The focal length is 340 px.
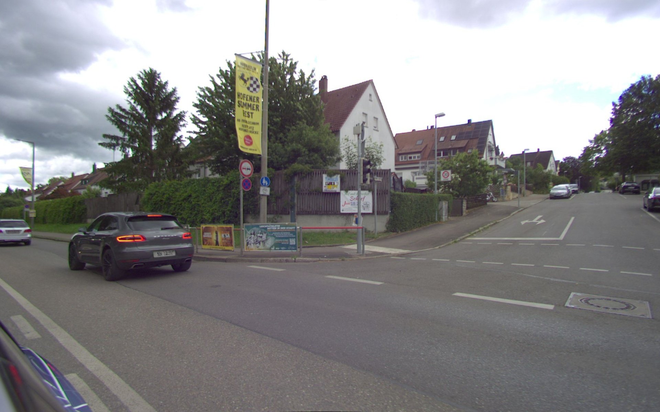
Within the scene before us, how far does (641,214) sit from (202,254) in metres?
22.0

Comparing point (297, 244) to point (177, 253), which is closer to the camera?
point (177, 253)

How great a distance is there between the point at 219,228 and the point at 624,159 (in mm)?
73092

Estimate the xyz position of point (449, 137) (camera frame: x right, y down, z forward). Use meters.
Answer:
(19.15, -10.19, 52.93)

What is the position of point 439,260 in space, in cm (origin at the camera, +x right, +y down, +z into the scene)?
(317, 150, 951)

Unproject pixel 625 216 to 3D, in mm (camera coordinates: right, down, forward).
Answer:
(15621, 565, 17841)

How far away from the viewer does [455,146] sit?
4908cm

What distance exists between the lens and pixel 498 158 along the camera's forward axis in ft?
159

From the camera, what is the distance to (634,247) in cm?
982

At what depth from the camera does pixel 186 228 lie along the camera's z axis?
7.63 metres

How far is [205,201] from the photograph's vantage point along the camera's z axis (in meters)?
20.0

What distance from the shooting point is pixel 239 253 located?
12.0m

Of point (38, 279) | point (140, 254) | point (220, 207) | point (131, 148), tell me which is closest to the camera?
point (140, 254)

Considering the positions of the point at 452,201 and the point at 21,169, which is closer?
the point at 452,201

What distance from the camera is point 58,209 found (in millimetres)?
41543

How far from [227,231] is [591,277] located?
10.0 m

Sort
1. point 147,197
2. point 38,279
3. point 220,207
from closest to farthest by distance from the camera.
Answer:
point 38,279 < point 220,207 < point 147,197

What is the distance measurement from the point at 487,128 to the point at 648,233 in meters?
41.2

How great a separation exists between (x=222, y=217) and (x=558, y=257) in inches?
598

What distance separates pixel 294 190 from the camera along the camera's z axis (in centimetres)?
1601

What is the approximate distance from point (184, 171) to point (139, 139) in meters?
4.44

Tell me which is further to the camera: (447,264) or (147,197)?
(147,197)

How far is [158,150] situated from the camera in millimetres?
31567
